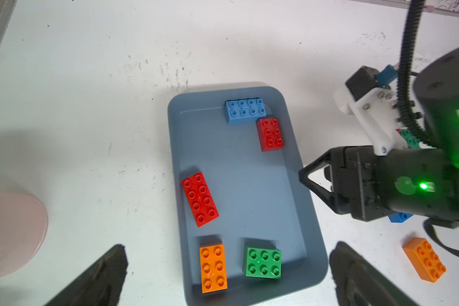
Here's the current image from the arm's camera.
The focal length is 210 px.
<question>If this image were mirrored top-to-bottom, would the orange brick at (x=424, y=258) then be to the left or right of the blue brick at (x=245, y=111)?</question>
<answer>right</answer>
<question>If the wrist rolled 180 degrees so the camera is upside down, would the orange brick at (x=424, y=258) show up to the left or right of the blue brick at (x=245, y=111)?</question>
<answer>left</answer>
